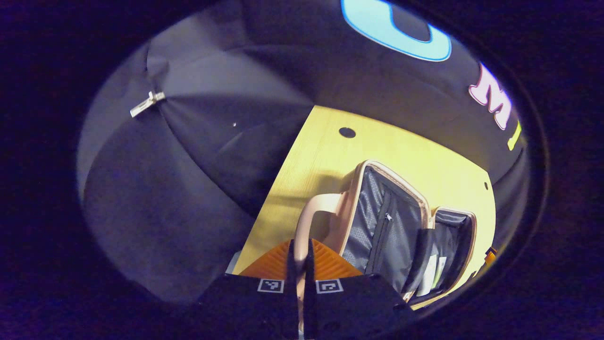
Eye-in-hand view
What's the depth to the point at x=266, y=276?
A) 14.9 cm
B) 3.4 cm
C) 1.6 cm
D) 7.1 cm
D) 7.1 cm
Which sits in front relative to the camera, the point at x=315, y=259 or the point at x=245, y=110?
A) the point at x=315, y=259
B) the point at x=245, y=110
A) the point at x=315, y=259
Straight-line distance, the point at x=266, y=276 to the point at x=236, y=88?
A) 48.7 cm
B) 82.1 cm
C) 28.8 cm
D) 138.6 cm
A) 48.7 cm
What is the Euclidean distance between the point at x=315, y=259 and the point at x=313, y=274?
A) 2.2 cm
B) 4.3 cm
A) 2.2 cm
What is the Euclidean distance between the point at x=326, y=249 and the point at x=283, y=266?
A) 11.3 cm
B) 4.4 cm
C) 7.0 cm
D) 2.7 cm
B) 4.4 cm
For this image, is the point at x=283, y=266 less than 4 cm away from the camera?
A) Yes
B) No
B) No
